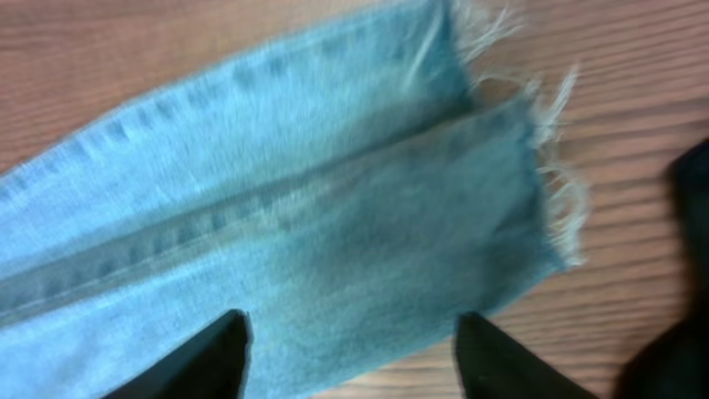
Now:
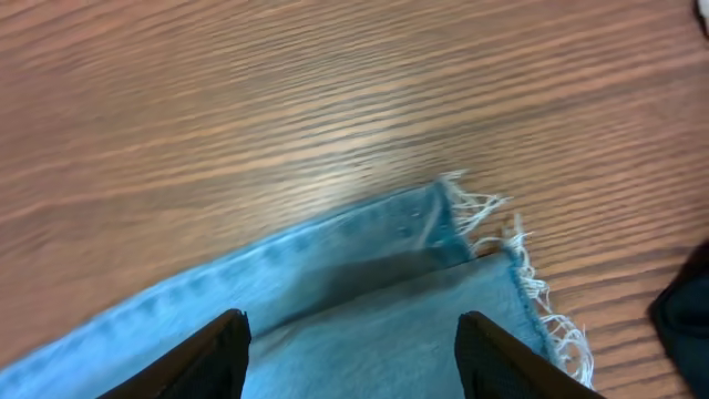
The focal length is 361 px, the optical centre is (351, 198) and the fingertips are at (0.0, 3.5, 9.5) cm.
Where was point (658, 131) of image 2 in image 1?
out of view
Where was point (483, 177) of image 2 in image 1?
out of view
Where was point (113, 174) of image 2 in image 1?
out of view
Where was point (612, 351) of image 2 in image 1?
[608, 211]
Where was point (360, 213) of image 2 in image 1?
[346, 32]
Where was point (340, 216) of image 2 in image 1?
[323, 34]
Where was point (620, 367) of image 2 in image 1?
[614, 227]
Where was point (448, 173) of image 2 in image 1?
out of view
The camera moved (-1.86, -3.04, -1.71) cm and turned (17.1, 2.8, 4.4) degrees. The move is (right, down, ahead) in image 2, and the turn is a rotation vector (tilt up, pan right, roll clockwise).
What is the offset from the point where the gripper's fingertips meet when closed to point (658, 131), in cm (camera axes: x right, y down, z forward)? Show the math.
Same point in image 1: out of view, so can't triangulate
Estimated depth ≈ 17.6 cm
Right of the camera ≈ 15.2 cm
Down from the camera ≈ -3.3 cm
Offset = (right, down, depth) - fingertips = (15.2, -3.3, 17.6) - (0.0, 3.5, 9.5) = (15.2, -6.8, 8.1) cm
Would closing now pinch that exact spot? no
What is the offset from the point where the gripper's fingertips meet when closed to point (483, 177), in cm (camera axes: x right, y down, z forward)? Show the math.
Same point in image 1: out of view, so can't triangulate
Estimated depth ≈ 18.2 cm
Right of the camera = (x - centre x) * depth / focal length = (483 - 351) * 18.2 / 361 = 6.7 cm
Down from the camera = (y - centre y) * depth / focal length = (177 - 198) * 18.2 / 361 = -1.1 cm
Offset = (right, down, depth) - fingertips = (6.7, -1.1, 18.2) - (0.0, 3.5, 9.5) = (6.7, -4.6, 8.7) cm
Would closing now pinch that exact spot? no
